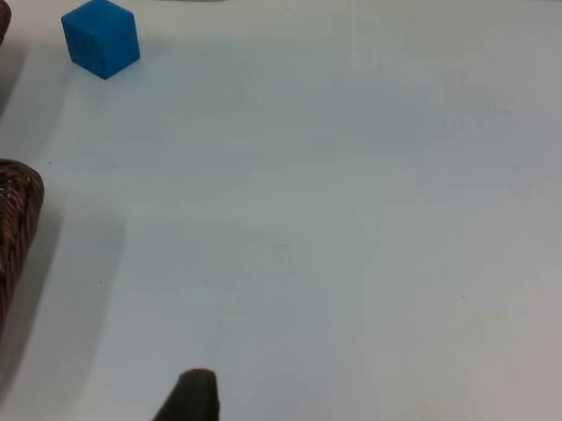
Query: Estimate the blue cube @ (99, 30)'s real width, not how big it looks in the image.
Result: Somewhere near 7 cm.
